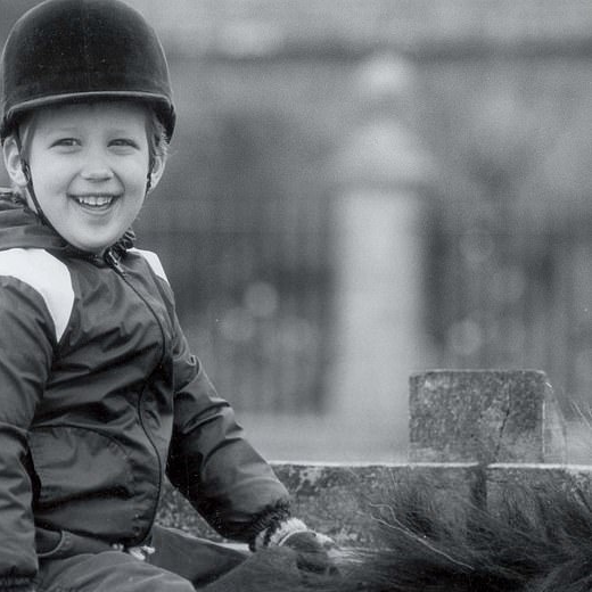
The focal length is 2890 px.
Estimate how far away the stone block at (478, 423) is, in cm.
619.7
